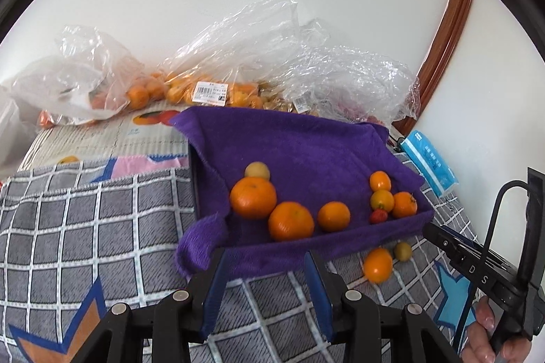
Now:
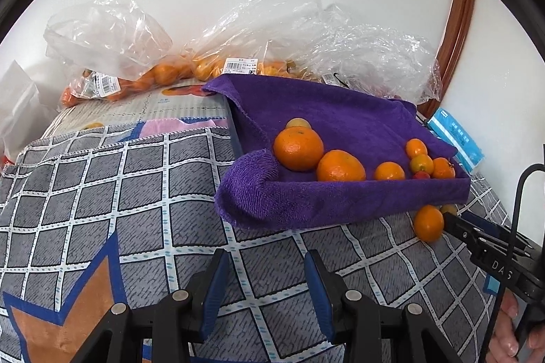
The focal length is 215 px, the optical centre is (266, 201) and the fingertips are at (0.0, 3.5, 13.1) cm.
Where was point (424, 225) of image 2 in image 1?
[372, 268]
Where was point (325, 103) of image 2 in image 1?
[292, 131]
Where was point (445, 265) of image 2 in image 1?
[393, 301]
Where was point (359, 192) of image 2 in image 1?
[303, 249]
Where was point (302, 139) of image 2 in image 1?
[255, 194]
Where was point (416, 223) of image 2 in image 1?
[365, 265]
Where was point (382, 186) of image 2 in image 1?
[329, 239]
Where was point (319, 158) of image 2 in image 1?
[271, 210]
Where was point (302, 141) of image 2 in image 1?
[254, 195]
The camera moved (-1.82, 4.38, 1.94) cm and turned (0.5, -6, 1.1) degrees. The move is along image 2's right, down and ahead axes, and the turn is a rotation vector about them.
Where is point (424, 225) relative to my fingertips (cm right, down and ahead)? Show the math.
In image 1: (372, 268)
Lens distortion: too large to triangulate
Depth by eye ≈ 15.2 cm
Right of the camera ≈ 14.1 cm
Down from the camera ≈ 2.2 cm
Offset = (right, down, depth) − fingertips = (14.1, 2.2, 15.2) − (0.0, 3.5, 13.1) = (14.1, -1.3, 2.1) cm
Between the fingers? no
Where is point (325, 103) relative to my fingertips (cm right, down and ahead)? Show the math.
In image 1: (292, 131)
Lens distortion: too large to triangulate
Depth by eye ≈ 28.9 cm
Right of the camera ≈ 8.8 cm
Down from the camera ≈ -14.7 cm
Offset = (right, down, depth) − fingertips = (8.8, -14.7, 28.9) − (0.0, 3.5, 13.1) = (8.8, -18.2, 15.8) cm
Between the fingers? no
